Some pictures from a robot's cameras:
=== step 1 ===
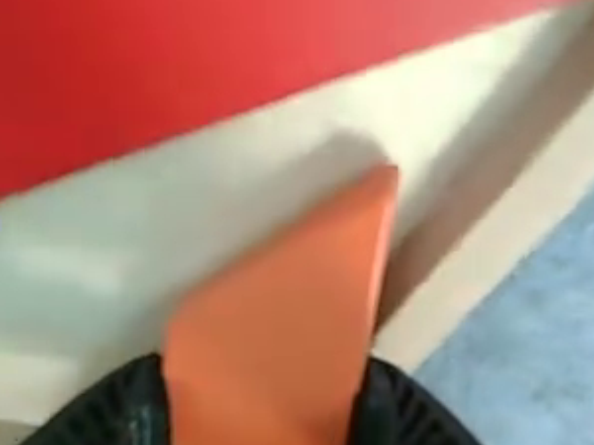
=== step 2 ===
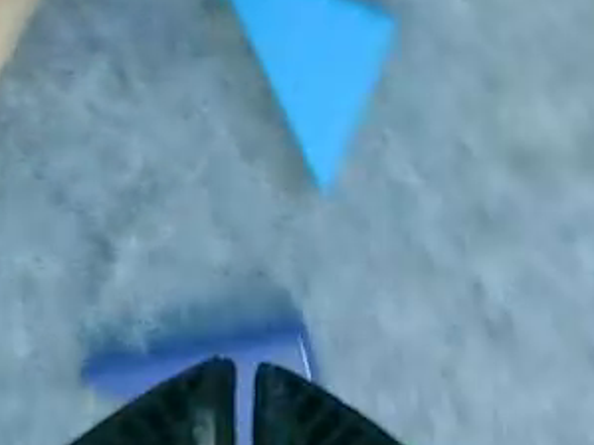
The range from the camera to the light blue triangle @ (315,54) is 6.2 inches.
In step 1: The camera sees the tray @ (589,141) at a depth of 3.9 inches.
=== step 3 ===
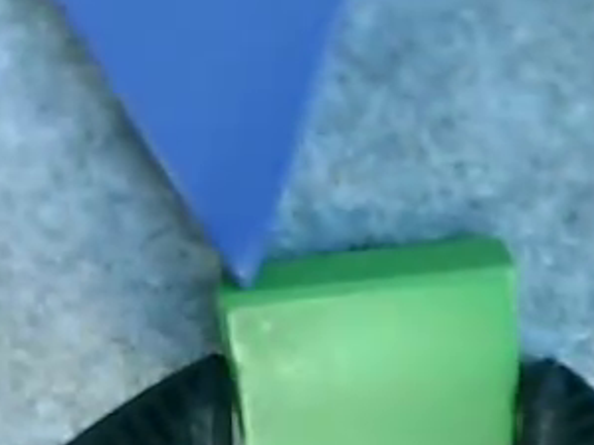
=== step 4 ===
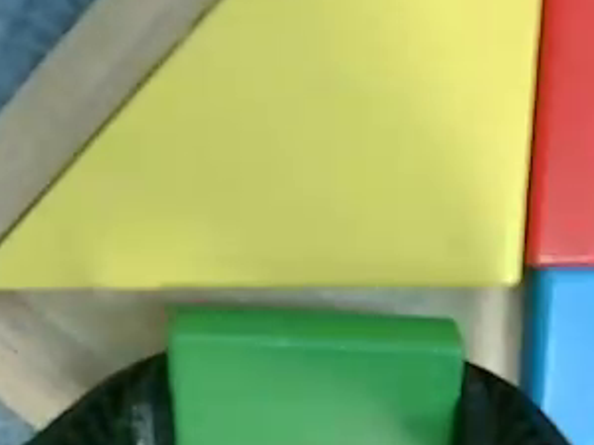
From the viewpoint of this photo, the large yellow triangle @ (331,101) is 4.1 inches away.
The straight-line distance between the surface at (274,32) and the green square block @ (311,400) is 1.8 inches.
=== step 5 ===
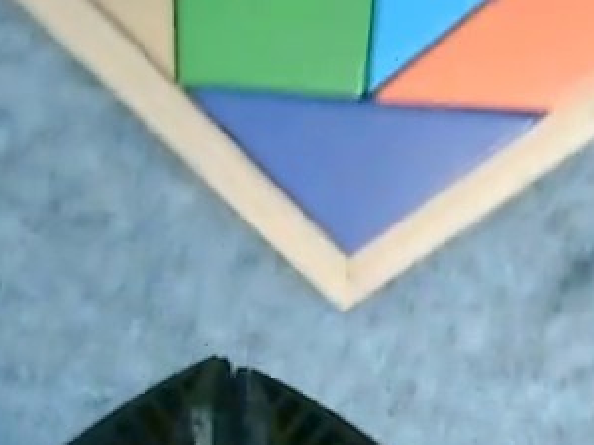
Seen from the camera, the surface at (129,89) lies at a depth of 6.8 inches.
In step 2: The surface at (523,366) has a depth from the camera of 7.5 inches.
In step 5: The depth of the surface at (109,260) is 7.9 inches.
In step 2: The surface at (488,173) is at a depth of 6.9 inches.
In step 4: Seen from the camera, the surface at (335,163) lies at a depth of 4.2 inches.
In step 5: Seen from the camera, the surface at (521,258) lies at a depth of 7.7 inches.
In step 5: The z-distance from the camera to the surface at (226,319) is 8.2 inches.
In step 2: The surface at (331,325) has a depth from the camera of 7.4 inches.
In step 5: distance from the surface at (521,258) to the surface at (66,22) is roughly 4.2 inches
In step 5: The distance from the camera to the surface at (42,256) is 7.9 inches.
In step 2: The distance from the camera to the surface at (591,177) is 6.8 inches.
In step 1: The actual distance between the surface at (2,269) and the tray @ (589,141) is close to 2.8 inches.
